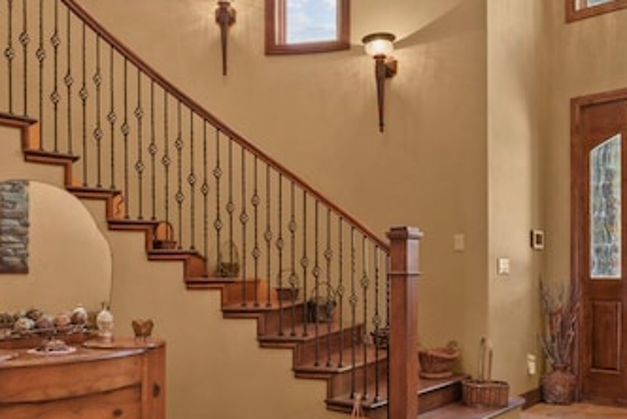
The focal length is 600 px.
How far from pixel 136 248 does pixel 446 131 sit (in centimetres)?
263

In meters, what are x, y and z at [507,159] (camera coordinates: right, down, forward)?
(1.59, -0.39, 4.97)

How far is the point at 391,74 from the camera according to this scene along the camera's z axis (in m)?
5.20

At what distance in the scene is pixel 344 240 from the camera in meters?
5.15

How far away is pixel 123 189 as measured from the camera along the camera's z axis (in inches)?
193

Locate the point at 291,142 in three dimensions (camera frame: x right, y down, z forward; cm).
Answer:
(-19, -57, 540)

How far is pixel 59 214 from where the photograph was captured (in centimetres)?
355

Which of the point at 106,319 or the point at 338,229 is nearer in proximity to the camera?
the point at 106,319

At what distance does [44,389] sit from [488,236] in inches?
130

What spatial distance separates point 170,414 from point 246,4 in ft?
11.8

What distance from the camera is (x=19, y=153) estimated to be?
11.6 feet

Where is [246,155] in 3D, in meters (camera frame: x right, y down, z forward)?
(-0.58, -0.45, 5.29)

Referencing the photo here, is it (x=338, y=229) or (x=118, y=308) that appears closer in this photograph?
(x=118, y=308)

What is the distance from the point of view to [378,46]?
5.07m

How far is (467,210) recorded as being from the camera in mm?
4773

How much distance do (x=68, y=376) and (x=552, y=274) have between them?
168 inches

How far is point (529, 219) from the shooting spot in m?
5.30

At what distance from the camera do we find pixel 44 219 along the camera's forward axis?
137 inches

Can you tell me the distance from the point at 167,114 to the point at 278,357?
7.26 ft

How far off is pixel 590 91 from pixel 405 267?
307 centimetres

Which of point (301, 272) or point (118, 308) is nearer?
point (118, 308)
